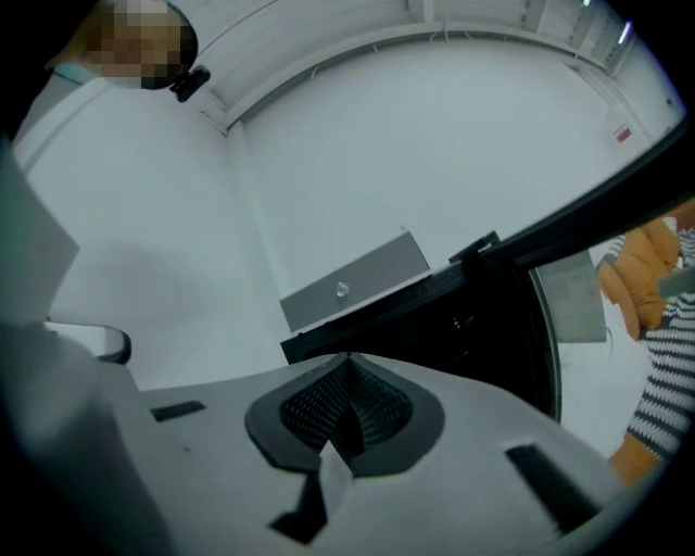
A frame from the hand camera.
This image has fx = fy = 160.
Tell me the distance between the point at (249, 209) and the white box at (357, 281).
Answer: 0.84 metres
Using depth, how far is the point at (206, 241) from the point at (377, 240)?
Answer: 0.69 metres
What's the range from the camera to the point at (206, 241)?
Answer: 0.54 metres
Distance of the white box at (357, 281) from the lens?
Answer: 0.24 metres
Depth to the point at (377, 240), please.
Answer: 0.59 metres
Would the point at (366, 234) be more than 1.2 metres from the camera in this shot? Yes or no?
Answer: no
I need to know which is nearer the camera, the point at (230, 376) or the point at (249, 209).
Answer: the point at (230, 376)
